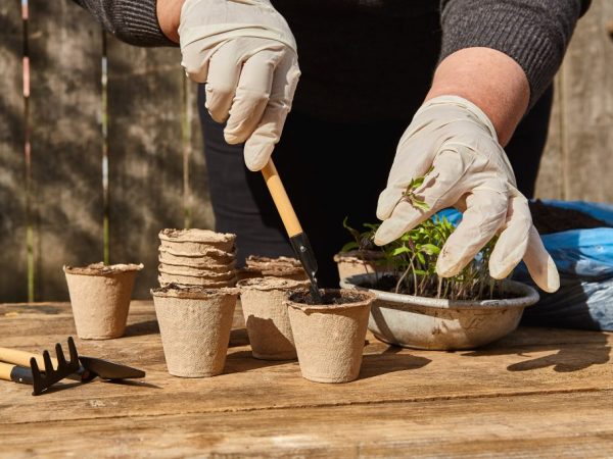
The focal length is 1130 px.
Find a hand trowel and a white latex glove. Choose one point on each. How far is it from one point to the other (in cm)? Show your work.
Hand trowel: pixel (292, 226), depth ≈ 96.5 cm
White latex glove: pixel (463, 190), depth ≈ 94.8 cm
Offset across the image ≈ 14.6 cm
Depth offset = 96.5 - 94.8 = 1.7 cm
Distance = sqrt(offset across the image^2 + depth offset^2) = sqrt(14.6^2 + 1.7^2) = 14.7 cm
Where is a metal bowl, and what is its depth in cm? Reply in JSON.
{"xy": [442, 317], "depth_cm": 98.2}
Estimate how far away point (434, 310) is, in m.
0.984
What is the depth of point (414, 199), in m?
0.933
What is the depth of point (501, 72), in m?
1.038
